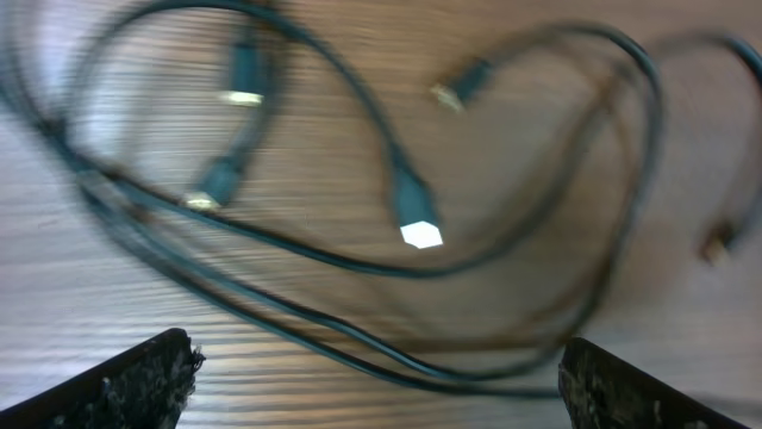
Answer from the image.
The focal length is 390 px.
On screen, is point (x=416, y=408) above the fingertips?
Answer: no
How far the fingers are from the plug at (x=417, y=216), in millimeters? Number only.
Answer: 114
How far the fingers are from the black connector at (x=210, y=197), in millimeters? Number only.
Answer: 122
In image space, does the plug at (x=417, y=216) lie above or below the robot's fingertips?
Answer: above
